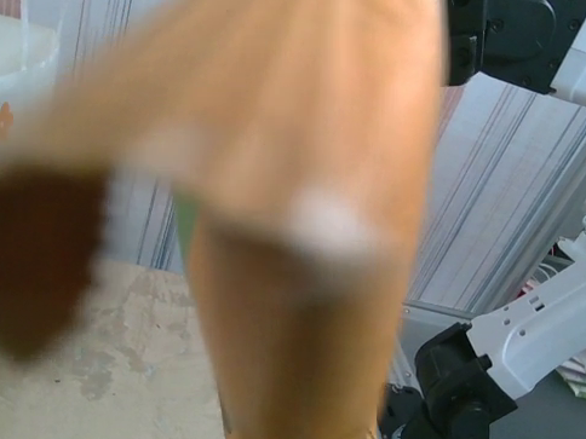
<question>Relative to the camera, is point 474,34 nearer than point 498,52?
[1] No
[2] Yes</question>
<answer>2</answer>
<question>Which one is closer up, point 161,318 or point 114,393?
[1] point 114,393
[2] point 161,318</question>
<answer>1</answer>
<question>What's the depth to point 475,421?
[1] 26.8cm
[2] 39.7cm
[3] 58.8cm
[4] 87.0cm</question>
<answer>2</answer>
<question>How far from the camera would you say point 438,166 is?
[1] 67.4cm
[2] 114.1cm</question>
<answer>1</answer>
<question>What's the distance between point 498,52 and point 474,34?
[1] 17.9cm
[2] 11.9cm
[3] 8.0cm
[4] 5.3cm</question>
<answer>2</answer>
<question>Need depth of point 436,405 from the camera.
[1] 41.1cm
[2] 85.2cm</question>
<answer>1</answer>
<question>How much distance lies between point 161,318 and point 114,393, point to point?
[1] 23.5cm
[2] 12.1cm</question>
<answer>2</answer>
